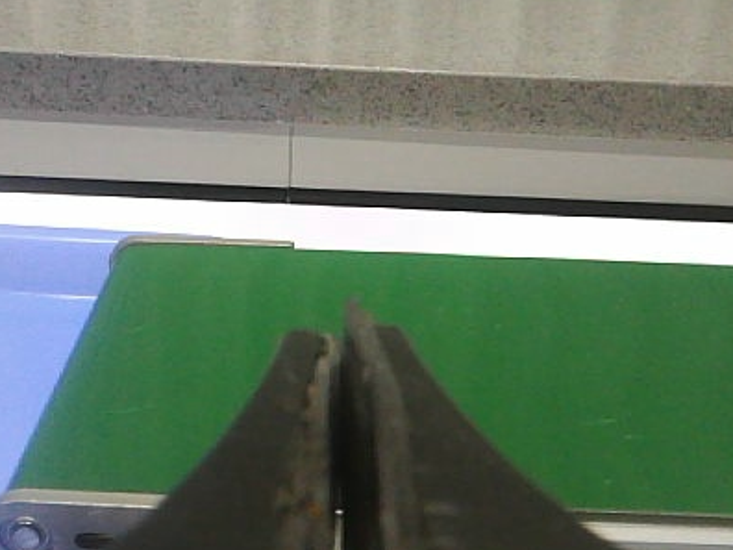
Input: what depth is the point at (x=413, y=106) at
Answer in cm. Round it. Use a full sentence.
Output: The distance from the camera to the point at (x=413, y=106) is 56 cm.
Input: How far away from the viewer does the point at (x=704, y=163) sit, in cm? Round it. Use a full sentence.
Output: From the lens, the point at (x=704, y=163) is about 59 cm away.
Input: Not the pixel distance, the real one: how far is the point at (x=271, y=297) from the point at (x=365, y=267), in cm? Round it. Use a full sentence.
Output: The Euclidean distance from the point at (x=271, y=297) to the point at (x=365, y=267) measures 5 cm.
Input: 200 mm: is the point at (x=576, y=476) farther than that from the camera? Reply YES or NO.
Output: YES
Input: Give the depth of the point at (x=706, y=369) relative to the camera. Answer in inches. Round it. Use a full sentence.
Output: The camera is separated from the point at (x=706, y=369) by 13 in.
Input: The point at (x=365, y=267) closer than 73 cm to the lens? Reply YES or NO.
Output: YES
